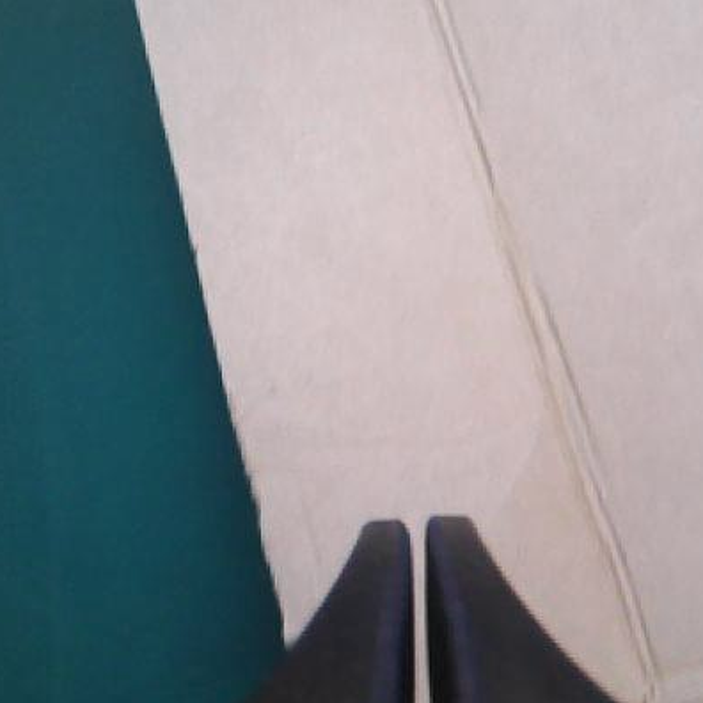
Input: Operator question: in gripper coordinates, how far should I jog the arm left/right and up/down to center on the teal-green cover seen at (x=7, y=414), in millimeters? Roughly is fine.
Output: left: 144 millimetres, then down: 62 millimetres
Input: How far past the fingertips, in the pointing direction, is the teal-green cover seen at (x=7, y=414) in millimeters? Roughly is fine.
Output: 189 millimetres
